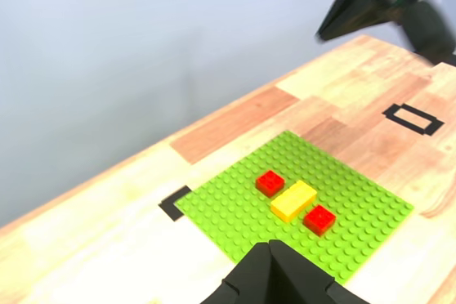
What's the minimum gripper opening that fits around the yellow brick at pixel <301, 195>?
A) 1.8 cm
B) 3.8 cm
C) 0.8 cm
B) 3.8 cm
